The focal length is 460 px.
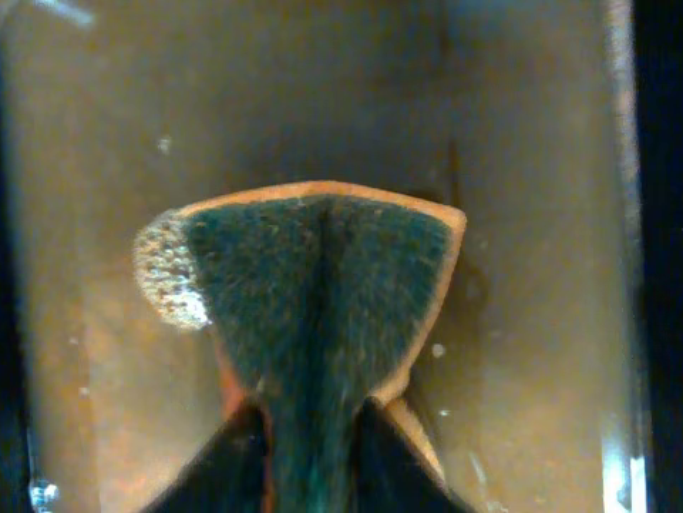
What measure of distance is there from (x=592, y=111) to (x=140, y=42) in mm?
122

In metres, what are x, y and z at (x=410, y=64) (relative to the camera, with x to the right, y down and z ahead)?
(0.018, -0.050, 0.122)

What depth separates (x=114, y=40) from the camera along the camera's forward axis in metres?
0.127

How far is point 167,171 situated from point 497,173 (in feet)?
0.295

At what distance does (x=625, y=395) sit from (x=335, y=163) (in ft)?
0.315

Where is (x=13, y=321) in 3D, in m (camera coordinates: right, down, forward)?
(-0.098, 0.019, 0.131)

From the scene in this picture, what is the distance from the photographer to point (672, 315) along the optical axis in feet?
0.375

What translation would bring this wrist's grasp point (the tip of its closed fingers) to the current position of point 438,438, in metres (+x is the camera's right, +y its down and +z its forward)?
(0.034, 0.016, 0.033)

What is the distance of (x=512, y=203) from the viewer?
0.122 m

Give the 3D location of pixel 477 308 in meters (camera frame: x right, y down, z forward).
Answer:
(0.035, 0.014, 0.125)

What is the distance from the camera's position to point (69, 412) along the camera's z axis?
0.134 m

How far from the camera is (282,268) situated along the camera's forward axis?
0.266ft

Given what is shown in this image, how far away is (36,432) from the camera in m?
0.135

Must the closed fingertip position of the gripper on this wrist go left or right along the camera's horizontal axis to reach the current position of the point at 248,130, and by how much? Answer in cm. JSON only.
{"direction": "left", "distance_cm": 1.8}

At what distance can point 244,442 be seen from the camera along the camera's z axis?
7.2cm

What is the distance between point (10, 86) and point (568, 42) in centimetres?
15.5

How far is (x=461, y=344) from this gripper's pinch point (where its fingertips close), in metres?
0.051

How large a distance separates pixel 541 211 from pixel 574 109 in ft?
0.087

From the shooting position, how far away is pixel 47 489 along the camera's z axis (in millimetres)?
136

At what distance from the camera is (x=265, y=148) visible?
12.6 cm

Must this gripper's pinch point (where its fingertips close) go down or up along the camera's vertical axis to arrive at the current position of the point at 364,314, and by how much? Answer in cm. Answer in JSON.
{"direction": "up", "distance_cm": 2.4}

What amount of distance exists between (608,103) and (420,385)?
0.086 metres
